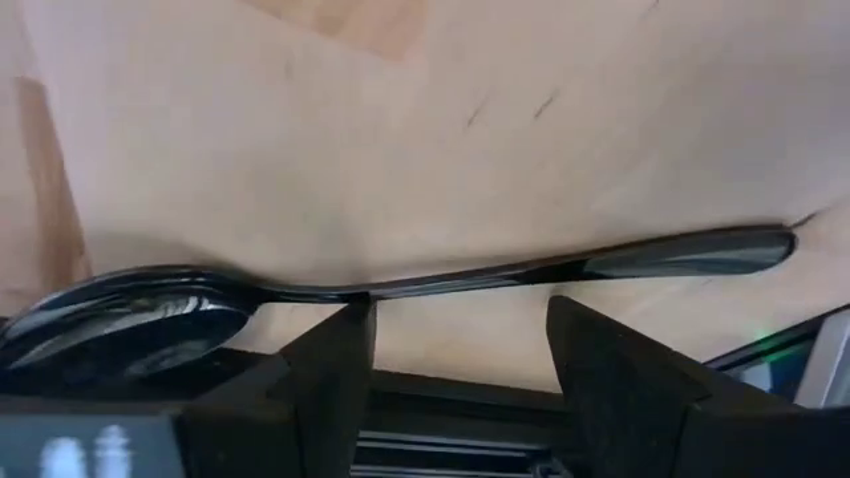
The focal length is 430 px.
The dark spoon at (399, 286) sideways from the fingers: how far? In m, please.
0.016 m left.
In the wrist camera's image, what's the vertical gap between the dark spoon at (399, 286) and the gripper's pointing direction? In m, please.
0.013 m up.
